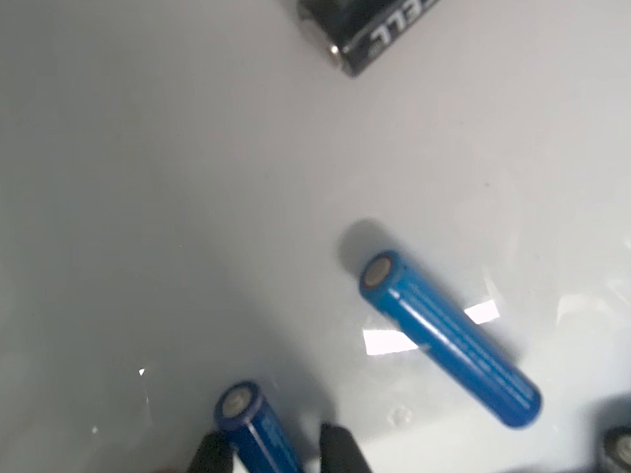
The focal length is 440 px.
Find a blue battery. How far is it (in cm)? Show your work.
Location: (433, 322)
Opposite edges: (368, 264), (537, 415)
Size in the image = sqrt((537 - 368)^2 + (415 - 264)^2) = 227 px
Actual size: about 4.6 cm
Distance = focal length * actual size / size in the image = 440 * 4.6 / 227 = 8.9 cm
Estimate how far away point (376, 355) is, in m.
0.09
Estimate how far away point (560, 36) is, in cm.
7.3
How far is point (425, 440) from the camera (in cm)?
9.6
